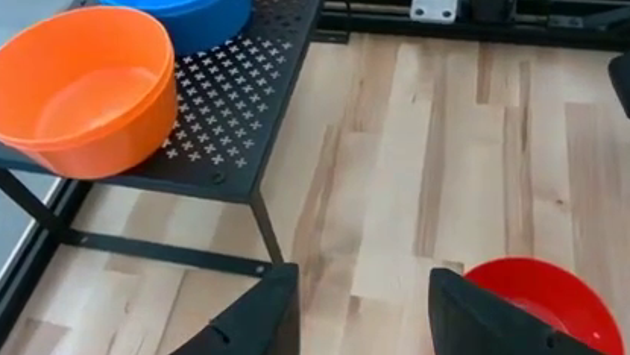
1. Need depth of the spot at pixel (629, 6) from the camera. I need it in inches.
roughly 19.6in
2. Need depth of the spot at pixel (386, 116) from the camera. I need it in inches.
roughly 19.8in
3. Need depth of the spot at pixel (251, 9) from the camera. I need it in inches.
roughly 15.6in
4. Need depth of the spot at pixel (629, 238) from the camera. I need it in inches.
roughly 15.6in
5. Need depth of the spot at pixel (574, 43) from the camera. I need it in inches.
roughly 20.7in
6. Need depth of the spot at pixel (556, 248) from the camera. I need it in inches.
roughly 15.7in
